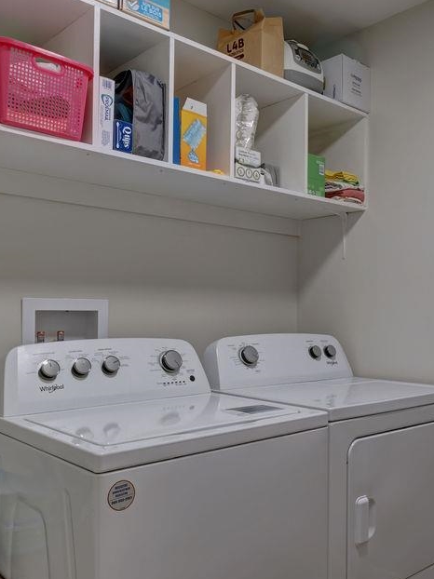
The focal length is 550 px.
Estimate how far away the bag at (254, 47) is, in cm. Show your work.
Endpoints: (216, 43), (284, 43)
True size ≈ 25.2 cm
Size in pixels = 284 - 216 = 68 px
Distance = focal length * true size / size in pixels = 550 * 25.2 / 68 = 203.8 cm
